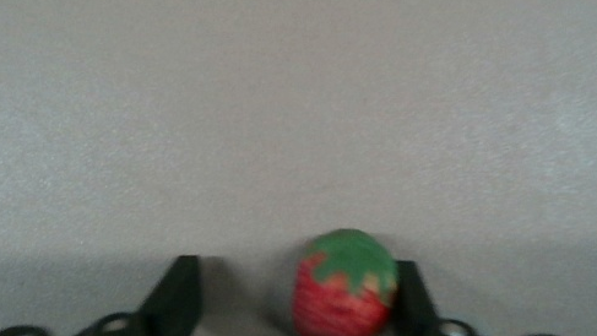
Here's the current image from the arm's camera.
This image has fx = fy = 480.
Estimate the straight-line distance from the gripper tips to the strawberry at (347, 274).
4.1 centimetres

